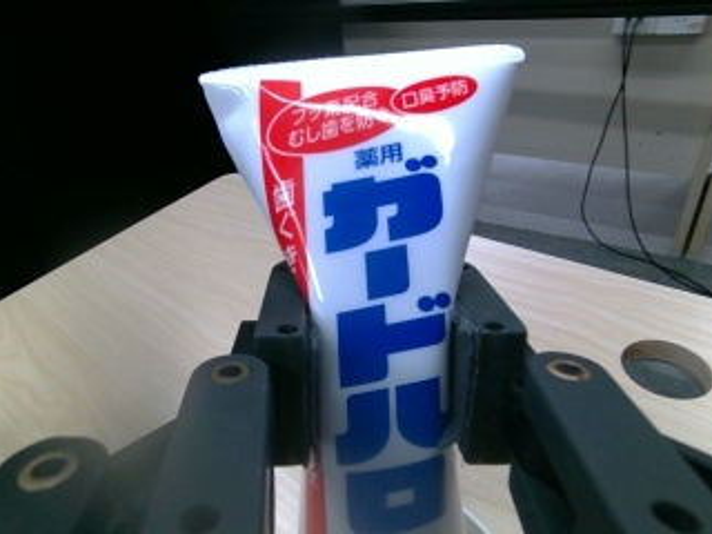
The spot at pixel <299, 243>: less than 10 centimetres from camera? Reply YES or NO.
YES

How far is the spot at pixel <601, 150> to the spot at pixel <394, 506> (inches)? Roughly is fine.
57

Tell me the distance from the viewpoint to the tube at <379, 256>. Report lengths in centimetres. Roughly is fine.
8

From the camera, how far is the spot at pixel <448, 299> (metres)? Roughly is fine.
0.09

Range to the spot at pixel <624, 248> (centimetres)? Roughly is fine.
145

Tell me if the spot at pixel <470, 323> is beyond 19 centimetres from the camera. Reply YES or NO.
NO

